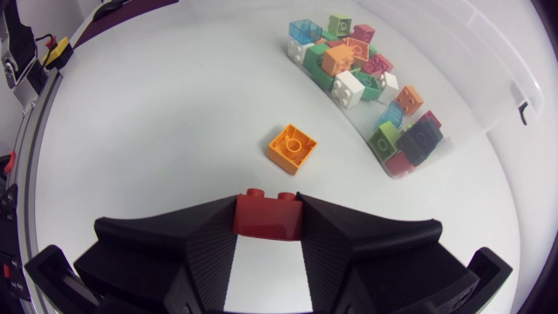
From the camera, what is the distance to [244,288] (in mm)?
125

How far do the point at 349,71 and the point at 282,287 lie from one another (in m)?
0.205

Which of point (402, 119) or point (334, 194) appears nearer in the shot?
point (402, 119)

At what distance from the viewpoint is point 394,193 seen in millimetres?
177

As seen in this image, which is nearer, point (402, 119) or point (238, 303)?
point (238, 303)

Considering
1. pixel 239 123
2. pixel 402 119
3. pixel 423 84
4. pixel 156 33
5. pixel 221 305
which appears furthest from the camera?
pixel 156 33

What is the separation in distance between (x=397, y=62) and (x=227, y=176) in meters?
0.173

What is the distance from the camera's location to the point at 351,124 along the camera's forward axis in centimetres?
21.5

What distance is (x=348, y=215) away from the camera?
0.061m

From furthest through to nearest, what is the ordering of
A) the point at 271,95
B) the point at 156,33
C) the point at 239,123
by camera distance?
the point at 156,33
the point at 271,95
the point at 239,123

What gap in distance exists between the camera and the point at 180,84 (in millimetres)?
223

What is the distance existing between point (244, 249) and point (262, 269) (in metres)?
0.023

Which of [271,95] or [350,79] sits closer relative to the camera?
[350,79]

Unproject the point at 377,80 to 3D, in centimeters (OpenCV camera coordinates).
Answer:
(9.4, -5.9, 15.1)

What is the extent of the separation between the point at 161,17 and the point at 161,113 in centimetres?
31.7

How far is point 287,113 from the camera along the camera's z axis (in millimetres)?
213

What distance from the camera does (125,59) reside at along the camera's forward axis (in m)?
0.249

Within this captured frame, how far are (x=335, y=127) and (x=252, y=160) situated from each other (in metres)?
0.098

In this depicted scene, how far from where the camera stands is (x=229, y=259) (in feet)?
0.263

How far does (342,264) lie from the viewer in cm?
4.3

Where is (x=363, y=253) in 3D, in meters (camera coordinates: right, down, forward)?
(0.022, 0.025, 0.039)

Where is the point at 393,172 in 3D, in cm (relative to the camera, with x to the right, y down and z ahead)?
(12.8, 2.6, 17.8)

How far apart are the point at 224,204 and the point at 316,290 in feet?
0.168
